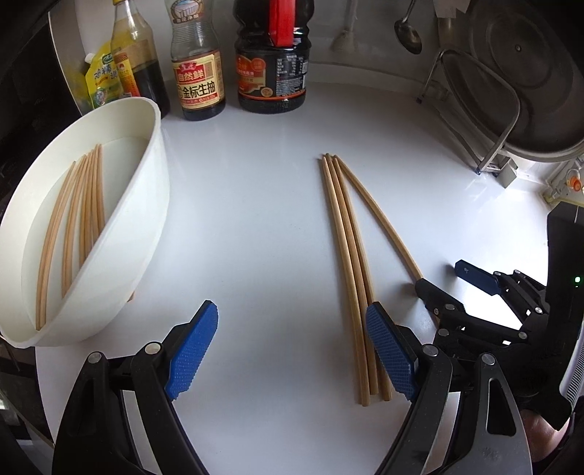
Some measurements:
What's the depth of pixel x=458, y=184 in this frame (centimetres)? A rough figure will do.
The depth is 25 centimetres.
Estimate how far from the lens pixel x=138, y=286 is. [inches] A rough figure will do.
Roughly 6 inches from the viewpoint.
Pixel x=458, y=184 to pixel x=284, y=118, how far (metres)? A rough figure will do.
Estimated: 0.26 metres.
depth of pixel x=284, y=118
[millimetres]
Looks like 272 millimetres.
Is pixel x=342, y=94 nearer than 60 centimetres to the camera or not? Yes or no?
Yes.
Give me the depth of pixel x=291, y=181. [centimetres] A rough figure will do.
The camera is 22 centimetres from pixel x=291, y=181.
